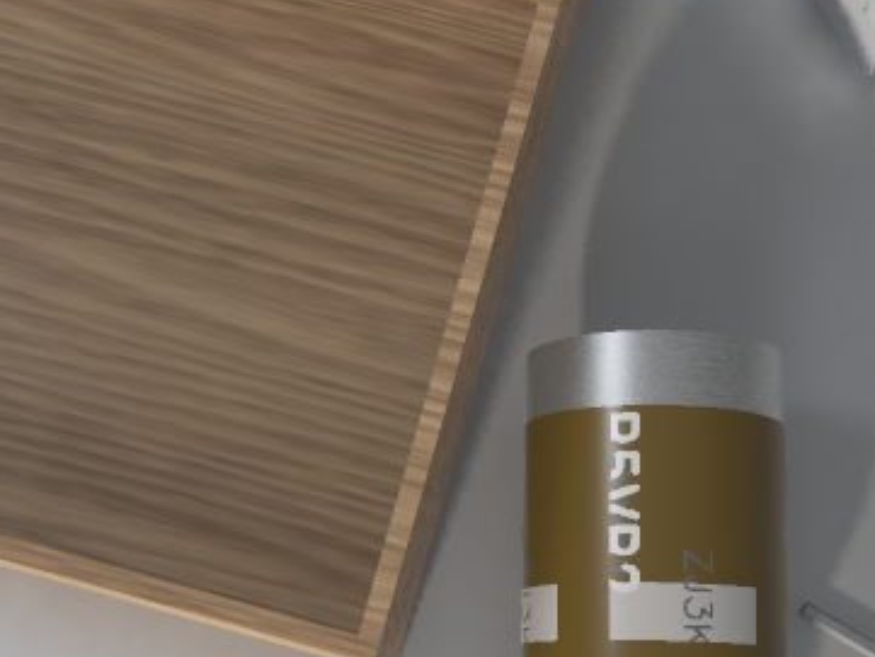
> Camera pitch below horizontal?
76°
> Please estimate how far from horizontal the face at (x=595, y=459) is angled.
31°
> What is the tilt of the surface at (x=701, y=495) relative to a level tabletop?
14°
